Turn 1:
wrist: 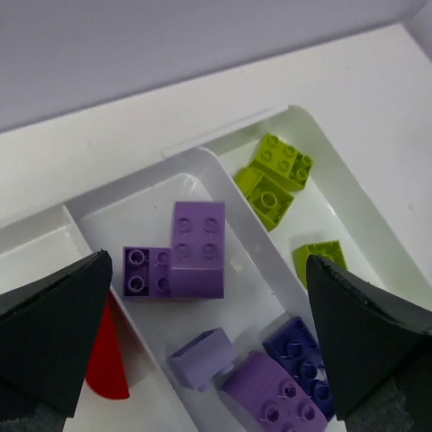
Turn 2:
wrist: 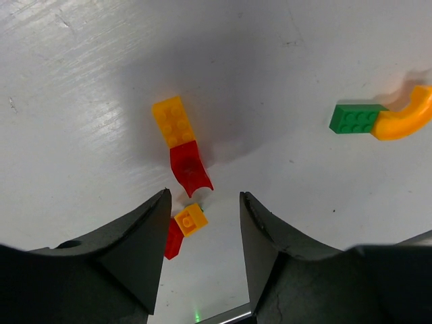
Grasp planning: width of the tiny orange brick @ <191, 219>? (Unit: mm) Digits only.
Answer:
20
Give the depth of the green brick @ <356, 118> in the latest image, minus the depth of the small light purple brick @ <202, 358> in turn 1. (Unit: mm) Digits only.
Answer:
-36
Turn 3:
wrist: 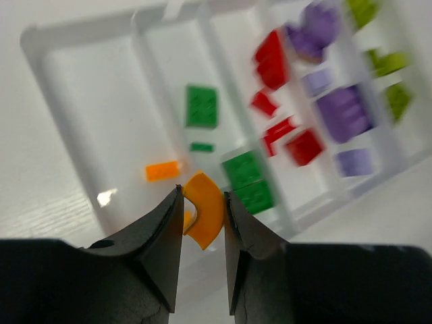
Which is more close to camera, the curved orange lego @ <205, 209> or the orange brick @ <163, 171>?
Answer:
curved orange lego
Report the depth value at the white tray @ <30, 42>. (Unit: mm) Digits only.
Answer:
225
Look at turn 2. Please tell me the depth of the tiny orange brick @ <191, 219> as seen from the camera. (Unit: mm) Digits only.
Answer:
175
